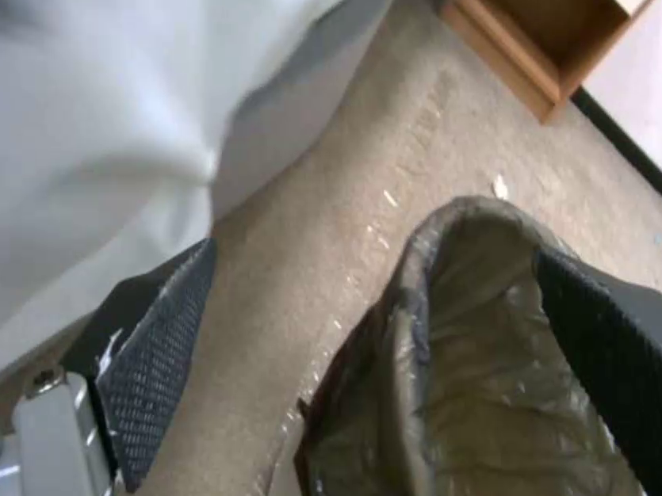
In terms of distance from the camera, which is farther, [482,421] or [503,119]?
[503,119]

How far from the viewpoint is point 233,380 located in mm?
384

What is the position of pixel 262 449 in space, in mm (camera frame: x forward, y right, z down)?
(369, -66, 145)

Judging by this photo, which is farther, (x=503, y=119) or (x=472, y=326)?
(x=503, y=119)

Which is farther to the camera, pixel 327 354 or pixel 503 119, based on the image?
pixel 503 119

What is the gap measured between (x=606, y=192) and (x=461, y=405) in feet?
3.393

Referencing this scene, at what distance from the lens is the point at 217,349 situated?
15.35 inches

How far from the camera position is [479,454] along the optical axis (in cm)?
34.8

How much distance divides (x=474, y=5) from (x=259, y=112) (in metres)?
0.958

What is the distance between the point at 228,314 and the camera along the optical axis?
1.356ft

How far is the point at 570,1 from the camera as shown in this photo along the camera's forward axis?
1.088 m

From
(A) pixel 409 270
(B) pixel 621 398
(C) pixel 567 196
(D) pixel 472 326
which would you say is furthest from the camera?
(C) pixel 567 196

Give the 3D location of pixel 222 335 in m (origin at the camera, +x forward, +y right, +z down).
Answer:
(0.400, -0.113, 0.068)

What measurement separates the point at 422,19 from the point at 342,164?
1.847 feet

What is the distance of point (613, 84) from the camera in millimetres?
1229

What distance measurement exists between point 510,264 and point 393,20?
76.9cm

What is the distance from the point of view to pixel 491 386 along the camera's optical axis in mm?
329

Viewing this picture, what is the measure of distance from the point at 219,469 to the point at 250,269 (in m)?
0.170

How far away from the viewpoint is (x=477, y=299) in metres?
0.296

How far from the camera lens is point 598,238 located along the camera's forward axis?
0.952 meters

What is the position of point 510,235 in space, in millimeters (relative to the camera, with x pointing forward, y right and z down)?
(258, 120, -6)

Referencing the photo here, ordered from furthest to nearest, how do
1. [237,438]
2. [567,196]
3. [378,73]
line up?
[567,196], [378,73], [237,438]

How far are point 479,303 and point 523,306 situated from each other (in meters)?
0.031
